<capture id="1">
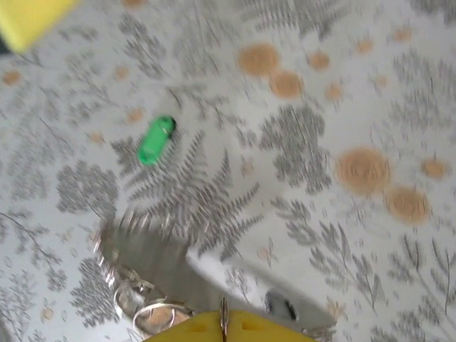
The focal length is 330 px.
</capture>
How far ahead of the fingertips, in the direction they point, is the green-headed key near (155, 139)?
225 mm in the pointing direction.
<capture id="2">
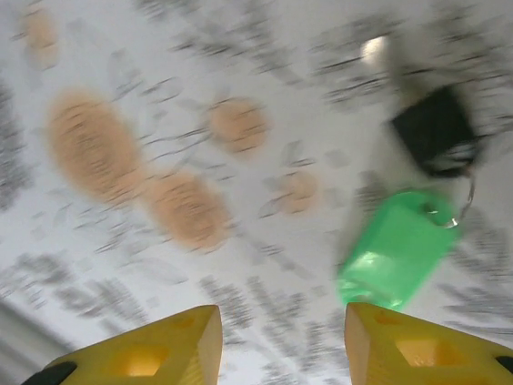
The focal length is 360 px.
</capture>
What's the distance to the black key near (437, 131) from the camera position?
Looks like 88 mm.
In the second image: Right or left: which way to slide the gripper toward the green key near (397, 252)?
From what I can see, right.
